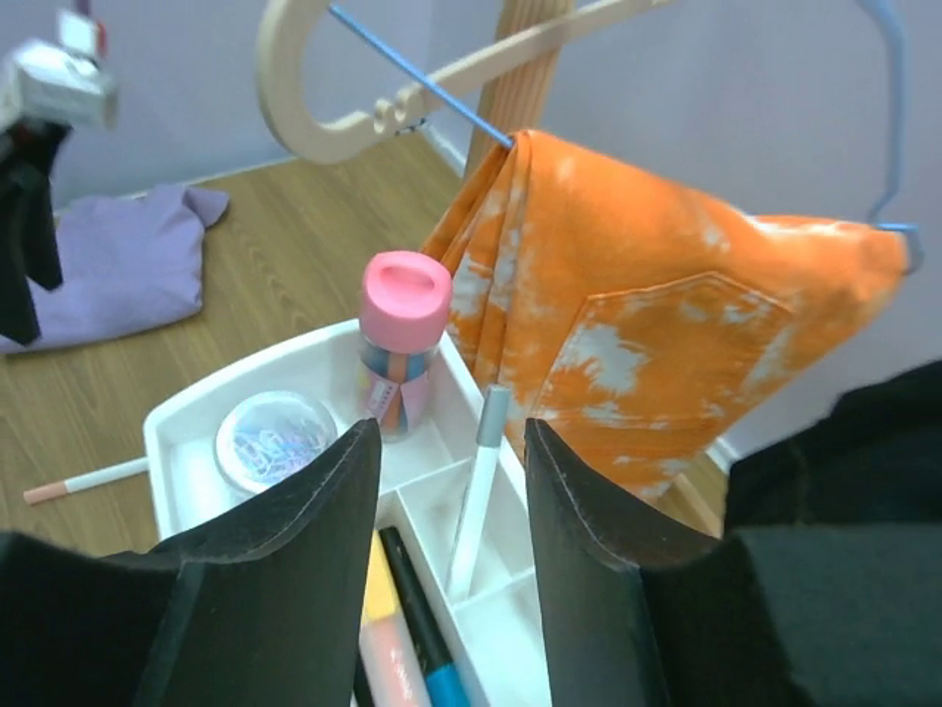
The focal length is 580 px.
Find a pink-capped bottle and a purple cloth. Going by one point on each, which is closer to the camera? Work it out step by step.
Pink-capped bottle: at (406, 286), depth ≈ 26.4 cm
Purple cloth: at (128, 251), depth ≈ 60.9 cm
Compare the depths: 26.4 < 60.9
Closer to the camera: pink-capped bottle
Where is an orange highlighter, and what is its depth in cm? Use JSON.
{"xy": [390, 663], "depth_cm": 26.0}
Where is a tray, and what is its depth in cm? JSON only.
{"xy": [492, 632], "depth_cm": 28.0}
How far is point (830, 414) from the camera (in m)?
0.302
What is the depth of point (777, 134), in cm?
48.9
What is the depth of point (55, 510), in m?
0.485
